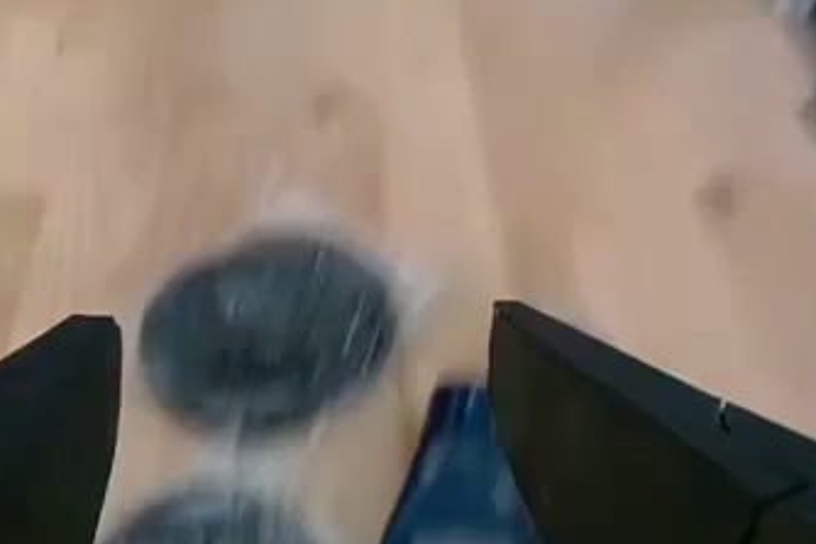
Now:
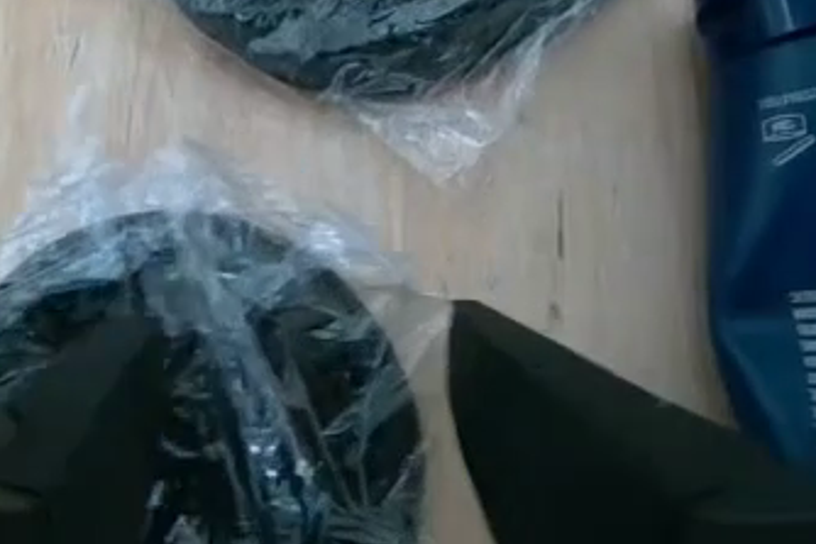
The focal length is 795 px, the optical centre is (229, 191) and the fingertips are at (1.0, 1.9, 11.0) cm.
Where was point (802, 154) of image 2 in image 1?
[431, 486]
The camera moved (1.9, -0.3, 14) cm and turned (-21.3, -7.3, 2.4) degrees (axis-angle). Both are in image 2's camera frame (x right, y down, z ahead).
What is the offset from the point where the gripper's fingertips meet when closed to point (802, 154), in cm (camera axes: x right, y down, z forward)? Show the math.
In image 1: (431, 486)
Lens distortion: small
With the camera's turn undone = (431, 486) rotated by (21.3, 7.3, -2.4) degrees = (533, 173)
Parallax in x = 533 - 802 = -269 px
Pixels from centre = 533 - 229 = 304 px
Depth = (focal length · move right - pixels from centre · move ahead) / parallax = (795 · 1.9 - 304 · 14) / (-269) = (1510.5 - 4256) / (-269) = -2745.5 / (-269) = 10.2 cm
Right of the camera ≈ 7.5 cm
Down from the camera ≈ -0.5 cm
From the fingertips = (right, down, depth) - fingertips = (7.5, -0.5, 10.2) - (1.0, 1.9, 11.0) = (6.5, -2.4, -0.8) cm
Between the fingers? no
